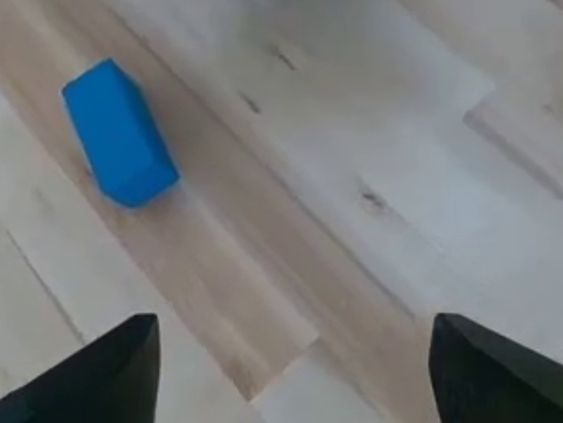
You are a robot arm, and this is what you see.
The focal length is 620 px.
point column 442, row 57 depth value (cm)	28.9
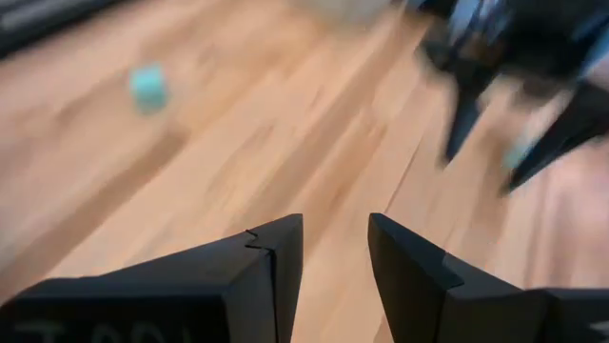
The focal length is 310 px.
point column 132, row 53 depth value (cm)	38.6
